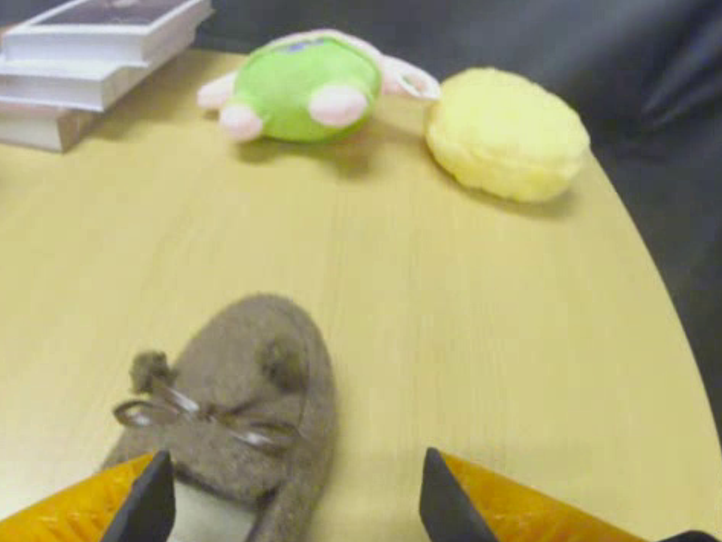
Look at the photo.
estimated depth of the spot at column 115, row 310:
0.29 metres
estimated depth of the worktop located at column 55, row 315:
0.28 metres
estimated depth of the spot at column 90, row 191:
0.36 metres
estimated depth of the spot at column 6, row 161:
0.37 metres
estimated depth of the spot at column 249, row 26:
0.74 metres
